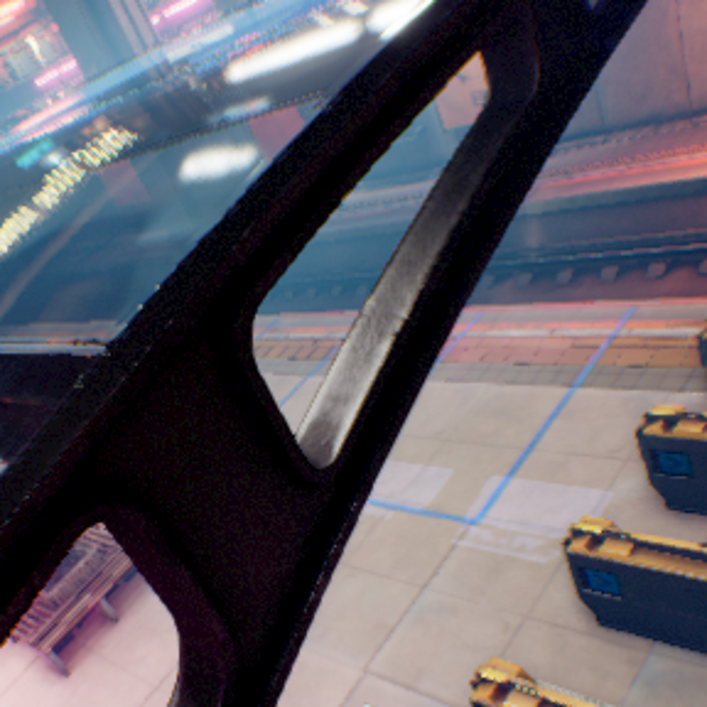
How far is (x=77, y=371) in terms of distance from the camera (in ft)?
9.34

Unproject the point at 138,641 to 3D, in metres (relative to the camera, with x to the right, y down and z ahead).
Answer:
(-3.48, 4.69, 11.83)

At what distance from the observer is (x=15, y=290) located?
40124mm

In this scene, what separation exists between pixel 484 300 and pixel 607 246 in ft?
9.47

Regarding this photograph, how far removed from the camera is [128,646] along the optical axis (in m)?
11.8

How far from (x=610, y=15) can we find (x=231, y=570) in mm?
3620

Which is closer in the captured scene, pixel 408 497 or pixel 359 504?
pixel 359 504

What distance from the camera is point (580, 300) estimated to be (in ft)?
59.8

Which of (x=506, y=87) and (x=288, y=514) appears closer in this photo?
(x=288, y=514)

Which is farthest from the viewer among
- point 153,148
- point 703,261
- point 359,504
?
point 703,261

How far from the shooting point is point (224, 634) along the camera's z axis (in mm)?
2687

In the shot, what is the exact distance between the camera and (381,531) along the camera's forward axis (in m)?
12.0

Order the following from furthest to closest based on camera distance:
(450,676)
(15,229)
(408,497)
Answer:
1. (15,229)
2. (408,497)
3. (450,676)

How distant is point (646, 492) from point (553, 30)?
7.86 m

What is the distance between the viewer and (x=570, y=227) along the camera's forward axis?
20200mm

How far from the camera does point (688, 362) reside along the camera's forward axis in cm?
1290

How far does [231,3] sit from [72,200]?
15573mm

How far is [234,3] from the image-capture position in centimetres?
2244

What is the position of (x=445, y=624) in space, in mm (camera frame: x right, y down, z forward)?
(1181, 3555, 9974)

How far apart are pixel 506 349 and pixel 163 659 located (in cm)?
833

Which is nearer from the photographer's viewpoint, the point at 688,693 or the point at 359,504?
the point at 359,504

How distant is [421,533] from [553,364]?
13.9 feet

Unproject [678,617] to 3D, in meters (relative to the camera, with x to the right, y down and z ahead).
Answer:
(3.35, 2.80, 8.33)
